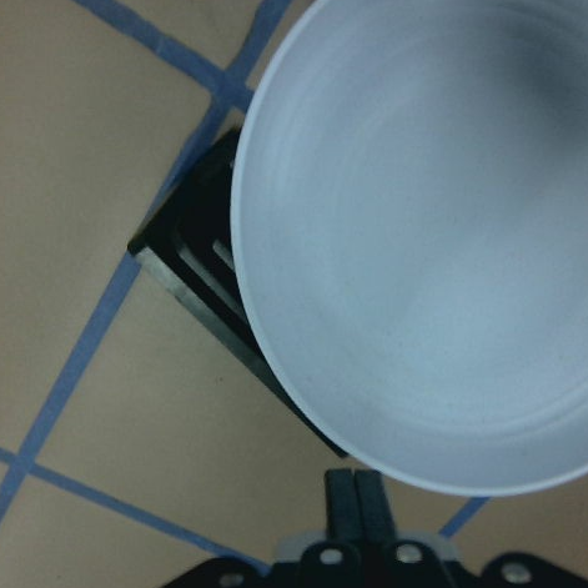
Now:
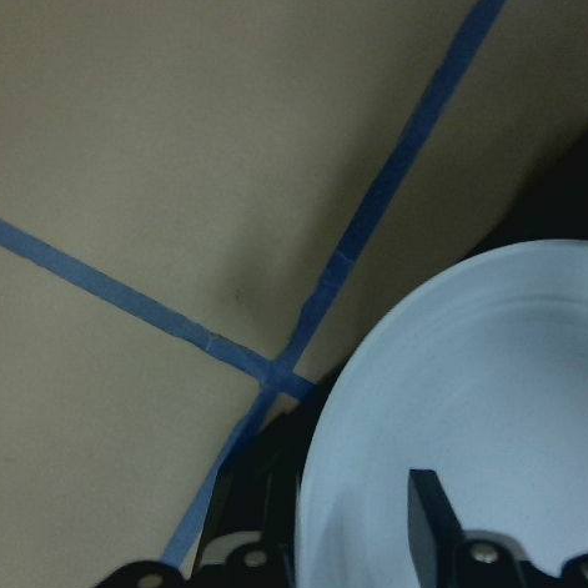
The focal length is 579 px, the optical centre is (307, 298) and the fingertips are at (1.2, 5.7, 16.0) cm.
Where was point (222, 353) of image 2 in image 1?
[174, 58]
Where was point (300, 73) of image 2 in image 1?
out of view
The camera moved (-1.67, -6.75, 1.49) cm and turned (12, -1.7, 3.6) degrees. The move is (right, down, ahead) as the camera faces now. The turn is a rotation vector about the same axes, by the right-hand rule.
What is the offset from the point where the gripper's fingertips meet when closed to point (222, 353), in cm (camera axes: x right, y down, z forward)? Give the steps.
Same point in image 1: (174, 58)
Lens distortion: small
Corrected for the turn = (174, 58) rotated by (-12, 1.7, -3.6) degrees = (189, 199)
Disparity in y = 199 − 353 = -154 px
Pixels from centre = 199 − 298 = -99 px
Depth = (focal length × move down − pixels from centre × move ahead) / disparity = (579 × (-6.75) − (-99) × 1.49) / (-154) = (-3908.25 − (-147.51)) / (-154) = -3760.74 / (-154) = 24.4 cm
Right of the camera = (x − centre x) × depth / focal length = (222 − 307) × 24.4 / 579 = -3.6 cm
Down from the camera = (y − centre y) × depth / focal length = (353 − 298) × 24.4 / 579 = 2.3 cm
Offset = (right, down, depth) − fingertips = (-3.6, 2.3, 24.4) − (1.2, 5.7, 16.0) = (-4.8, -3.4, 8.4) cm
Would the fingertips close on that exact spot? no
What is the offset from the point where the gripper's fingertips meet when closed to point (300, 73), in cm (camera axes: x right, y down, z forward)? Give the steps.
Same point in image 1: out of view, so can't triangulate
Estimated depth ≈ 21.9 cm
Right of the camera = (x − centre x) × depth / focal length = (300 − 307) × 21.9 / 579 = -0.3 cm
Down from the camera = (y − centre y) × depth / focal length = (73 − 298) × 21.9 / 579 = -8.5 cm
Offset = (right, down, depth) − fingertips = (-0.3, -8.5, 21.9) − (1.2, 5.7, 16.0) = (-1.5, -14.2, 5.9) cm
Would the fingertips close on that exact spot? no
